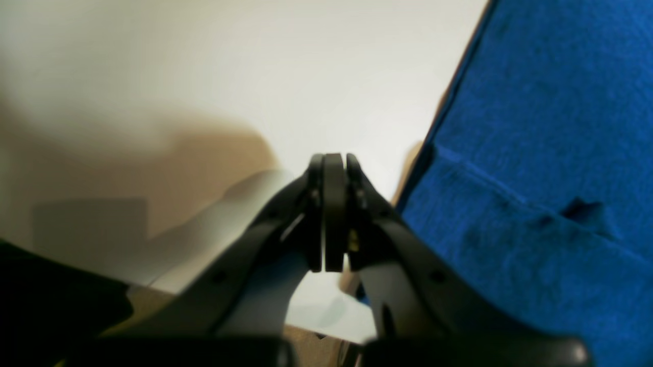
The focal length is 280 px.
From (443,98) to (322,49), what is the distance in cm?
7.4

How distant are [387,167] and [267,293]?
10.4 centimetres

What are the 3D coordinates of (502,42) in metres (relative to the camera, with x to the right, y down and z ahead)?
(0.101, -0.086, 0.163)

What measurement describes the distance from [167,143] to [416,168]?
13.6 cm

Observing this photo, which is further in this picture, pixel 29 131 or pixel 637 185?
pixel 637 185

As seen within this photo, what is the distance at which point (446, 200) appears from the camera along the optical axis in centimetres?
16.0

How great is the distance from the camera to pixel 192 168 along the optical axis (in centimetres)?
14.5

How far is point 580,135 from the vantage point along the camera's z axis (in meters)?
0.174

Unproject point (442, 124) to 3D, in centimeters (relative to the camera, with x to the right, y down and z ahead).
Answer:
(6.4, -3.6, 16.0)

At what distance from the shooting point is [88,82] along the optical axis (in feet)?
0.453

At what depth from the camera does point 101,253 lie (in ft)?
0.463

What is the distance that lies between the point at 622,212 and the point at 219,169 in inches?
10.16

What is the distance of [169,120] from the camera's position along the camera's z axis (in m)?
0.143

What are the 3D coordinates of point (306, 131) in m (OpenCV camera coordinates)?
(-0.014, -0.030, 0.152)

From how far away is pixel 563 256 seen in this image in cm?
16.7

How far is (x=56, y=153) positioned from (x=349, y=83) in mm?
155

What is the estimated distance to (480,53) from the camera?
16.2cm

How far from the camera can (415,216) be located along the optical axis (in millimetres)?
159

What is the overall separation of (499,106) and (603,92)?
0.075 m
